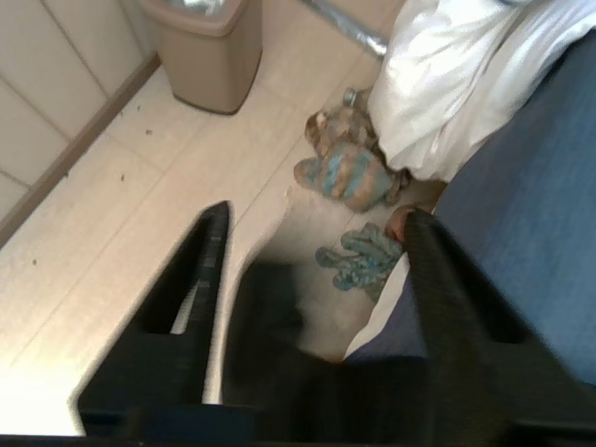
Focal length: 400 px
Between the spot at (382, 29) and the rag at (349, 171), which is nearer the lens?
rag at (349, 171)
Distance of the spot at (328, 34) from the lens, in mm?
1049
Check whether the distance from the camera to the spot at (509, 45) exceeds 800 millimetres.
nope
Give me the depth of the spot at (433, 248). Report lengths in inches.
4.2
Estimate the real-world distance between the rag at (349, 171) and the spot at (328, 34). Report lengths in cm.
43.0
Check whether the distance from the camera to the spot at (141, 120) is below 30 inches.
nope
